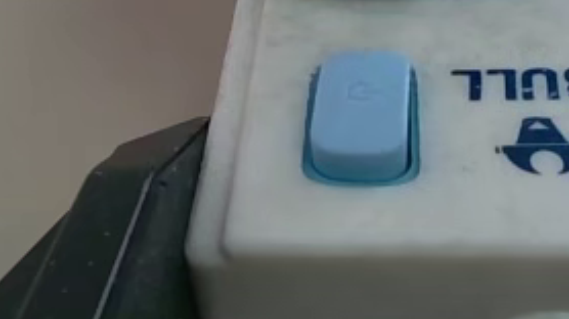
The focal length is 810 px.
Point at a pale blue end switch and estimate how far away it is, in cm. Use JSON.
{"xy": [357, 135], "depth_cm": 8.8}
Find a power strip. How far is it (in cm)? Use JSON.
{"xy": [549, 228], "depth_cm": 8.2}
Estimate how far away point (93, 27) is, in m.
0.158
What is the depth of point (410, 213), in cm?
8.4
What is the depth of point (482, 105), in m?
0.095
